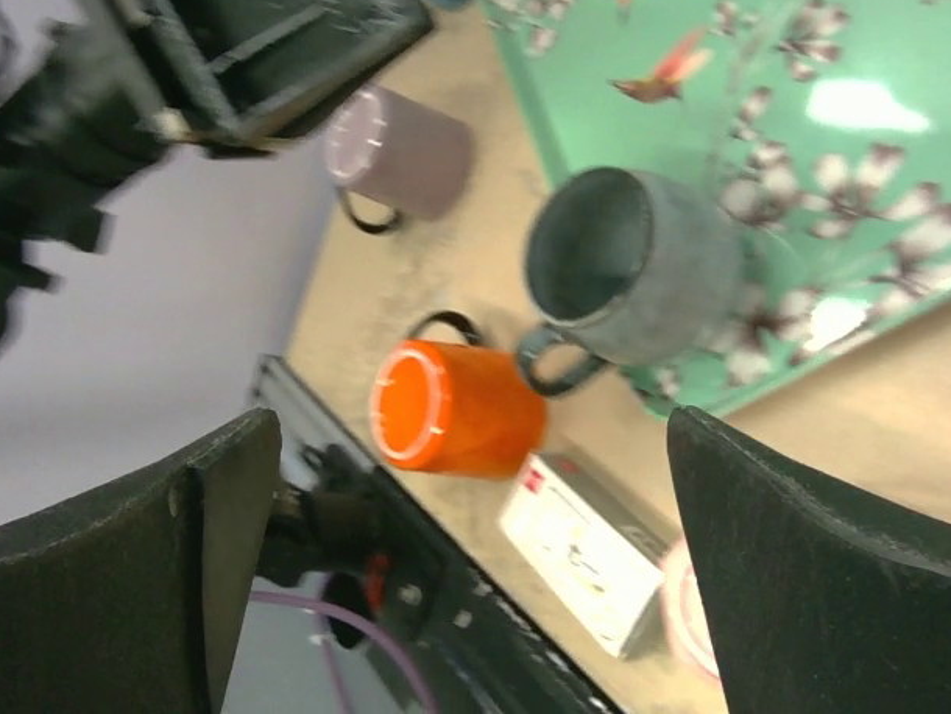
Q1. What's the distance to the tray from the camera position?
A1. Depth: 310 mm.

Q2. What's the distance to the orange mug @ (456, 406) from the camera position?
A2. Depth: 404 mm.

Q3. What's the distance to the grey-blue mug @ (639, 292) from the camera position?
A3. Depth: 300 mm.

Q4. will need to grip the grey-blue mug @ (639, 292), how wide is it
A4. It's about 106 mm across.

